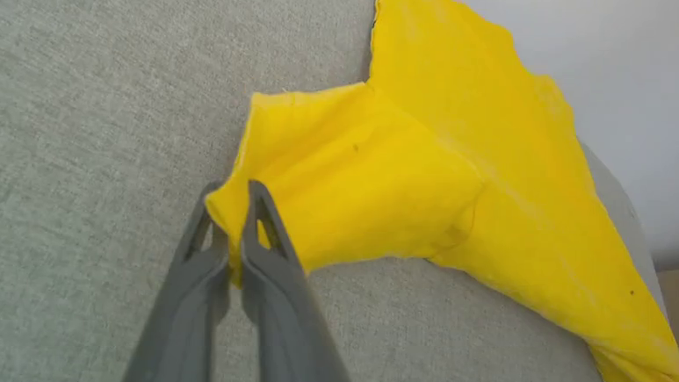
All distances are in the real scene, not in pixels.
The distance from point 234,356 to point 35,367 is 67 mm.
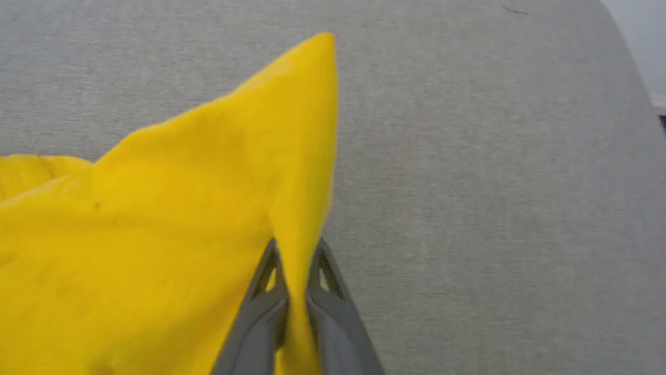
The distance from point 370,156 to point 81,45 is 190 mm.
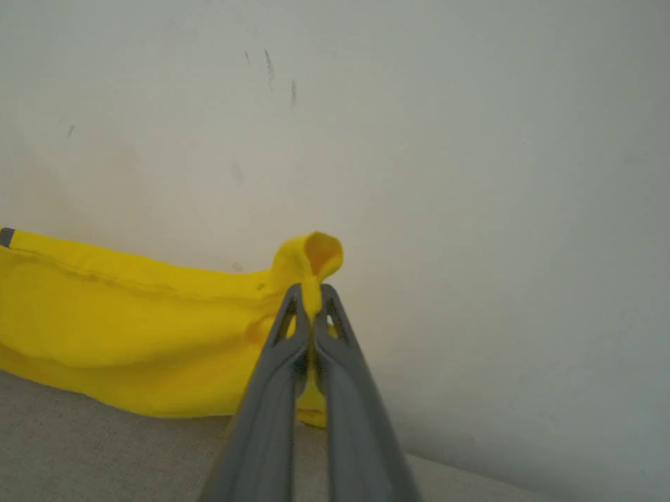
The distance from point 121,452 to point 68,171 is 234 mm.
